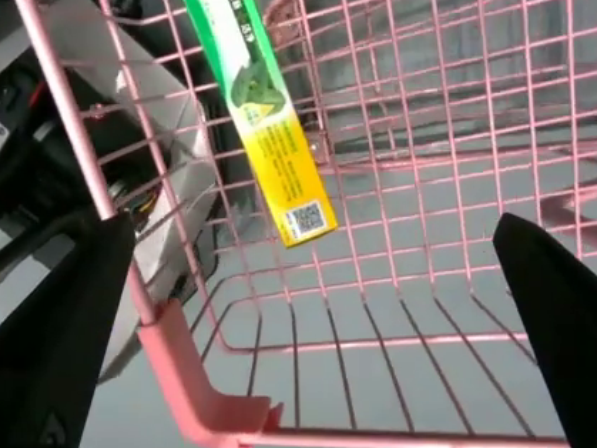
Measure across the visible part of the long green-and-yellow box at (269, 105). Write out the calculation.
Physical size ~ 3.2 cm
Edges: (233, 120), (290, 98)
Apparent size = sqrt((290 - 233)**2 + (120 - 98)**2) = 61 px
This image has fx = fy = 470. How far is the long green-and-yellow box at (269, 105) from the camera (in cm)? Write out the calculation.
Depth = focal length * physical size / apparent size = 470 * 3.2 / 61 = 24.7 cm
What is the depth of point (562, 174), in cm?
82.5
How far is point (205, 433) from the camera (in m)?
0.24
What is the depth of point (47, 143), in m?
0.77
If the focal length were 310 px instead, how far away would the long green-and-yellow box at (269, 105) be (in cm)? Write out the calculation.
Depth = focal length * physical size / apparent size = 310 * 3.2 / 61 = 16.3 cm
